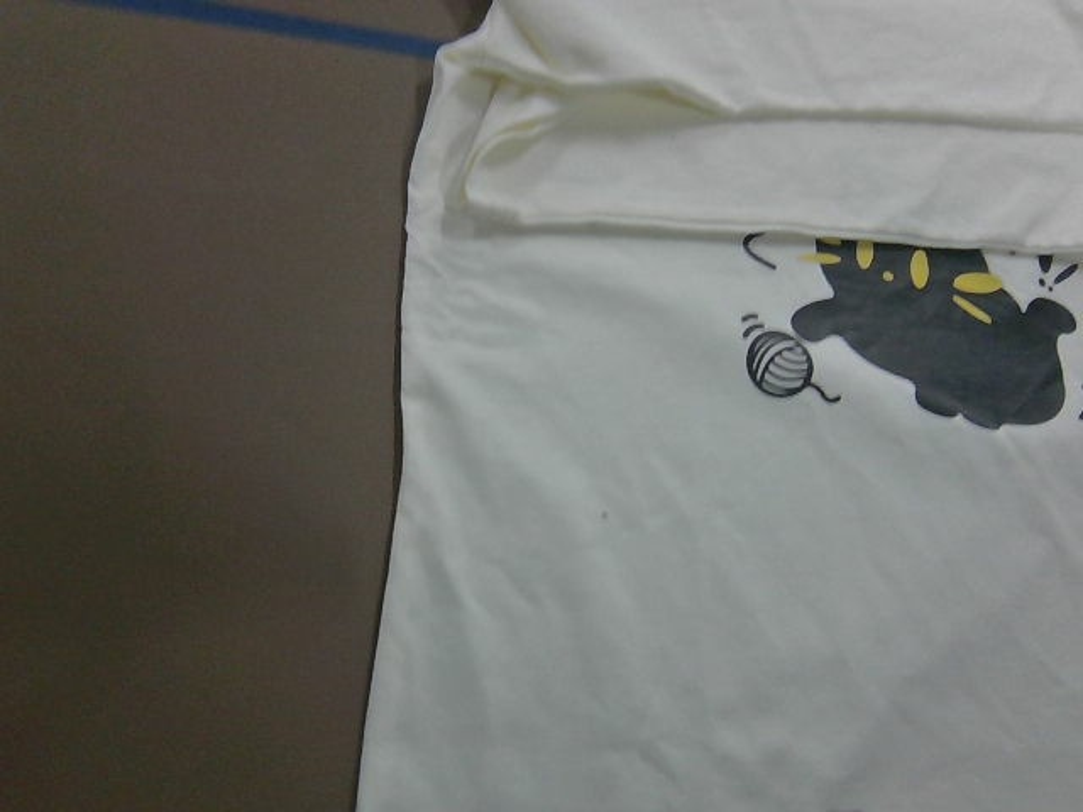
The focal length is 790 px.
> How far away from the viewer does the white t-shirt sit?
309 millimeters
